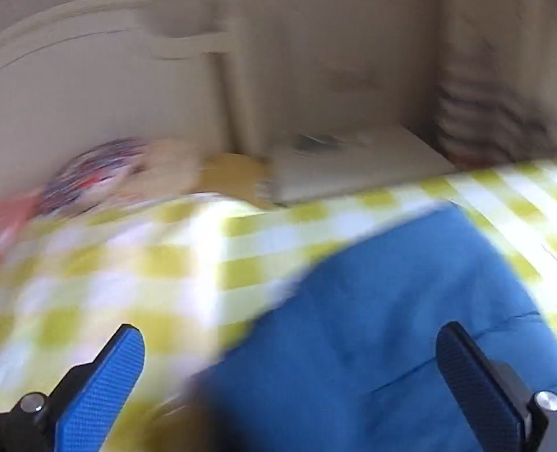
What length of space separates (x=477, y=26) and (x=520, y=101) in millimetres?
269

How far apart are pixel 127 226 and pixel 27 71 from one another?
104.7cm

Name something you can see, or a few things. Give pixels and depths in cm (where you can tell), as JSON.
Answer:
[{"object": "nightstand", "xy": [361, 160], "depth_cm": 106.2}, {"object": "blue quilted jacket", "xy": [384, 368]}, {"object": "white headboard", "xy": [73, 68], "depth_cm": 102.9}, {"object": "green-and-white checked bed cover", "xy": [154, 264], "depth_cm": 43.9}]

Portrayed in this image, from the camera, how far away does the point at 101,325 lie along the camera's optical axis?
13.65 inches

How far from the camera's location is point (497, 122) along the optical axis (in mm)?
904

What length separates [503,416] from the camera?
0.202ft

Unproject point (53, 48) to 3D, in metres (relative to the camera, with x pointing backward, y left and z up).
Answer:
(-0.975, 0.807, 0.632)

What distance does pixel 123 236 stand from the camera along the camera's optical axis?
47.4 cm

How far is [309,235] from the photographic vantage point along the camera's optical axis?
0.517m

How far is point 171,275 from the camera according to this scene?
0.429m

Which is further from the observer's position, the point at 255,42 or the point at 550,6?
the point at 255,42

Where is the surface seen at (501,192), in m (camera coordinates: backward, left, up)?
(-0.530, -0.384, 0.060)

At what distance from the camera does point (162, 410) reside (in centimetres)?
28.2

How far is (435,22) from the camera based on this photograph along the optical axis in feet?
3.537

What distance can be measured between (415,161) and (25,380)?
3.508 ft

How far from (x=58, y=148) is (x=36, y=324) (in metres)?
1.075

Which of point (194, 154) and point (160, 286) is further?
point (194, 154)
